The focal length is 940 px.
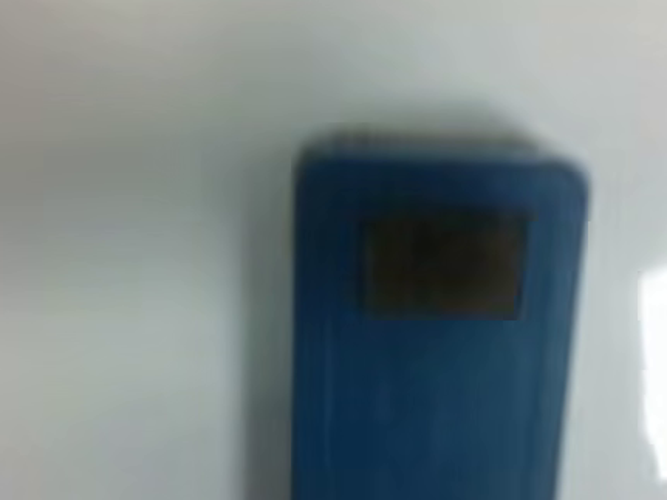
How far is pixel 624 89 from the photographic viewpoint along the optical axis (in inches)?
7.49

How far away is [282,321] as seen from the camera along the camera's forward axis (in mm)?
203

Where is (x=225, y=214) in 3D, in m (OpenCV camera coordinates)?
(-0.022, -0.007, 0.196)

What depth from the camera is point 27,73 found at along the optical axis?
0.188 metres

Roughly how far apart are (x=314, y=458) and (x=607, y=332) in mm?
70

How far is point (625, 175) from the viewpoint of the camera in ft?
0.637

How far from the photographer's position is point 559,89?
0.190 metres

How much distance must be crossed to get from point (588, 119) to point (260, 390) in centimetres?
9.0

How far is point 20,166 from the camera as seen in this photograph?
0.191m

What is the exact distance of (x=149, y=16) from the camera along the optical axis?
186 millimetres

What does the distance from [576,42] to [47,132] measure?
10.6cm

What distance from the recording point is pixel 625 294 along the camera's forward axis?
0.200 metres

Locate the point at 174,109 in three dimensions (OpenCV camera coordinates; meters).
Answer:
(-0.032, -0.028, 0.190)

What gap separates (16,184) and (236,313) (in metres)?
0.051

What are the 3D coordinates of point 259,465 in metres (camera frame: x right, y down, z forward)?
(-0.017, 0.048, 0.210)

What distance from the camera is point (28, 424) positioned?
20.6 cm

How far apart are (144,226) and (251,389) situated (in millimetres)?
42
